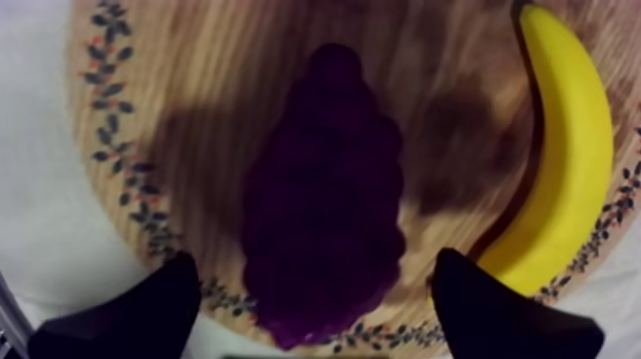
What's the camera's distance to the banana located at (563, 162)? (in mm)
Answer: 124 millimetres
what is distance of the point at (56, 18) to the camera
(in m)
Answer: 0.122 metres
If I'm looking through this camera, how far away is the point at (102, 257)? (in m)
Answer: 0.176 metres
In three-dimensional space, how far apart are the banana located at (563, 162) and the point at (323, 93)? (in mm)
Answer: 96 millimetres
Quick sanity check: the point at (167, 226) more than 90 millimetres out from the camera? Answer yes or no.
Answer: yes
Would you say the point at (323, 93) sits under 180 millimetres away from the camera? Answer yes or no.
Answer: yes
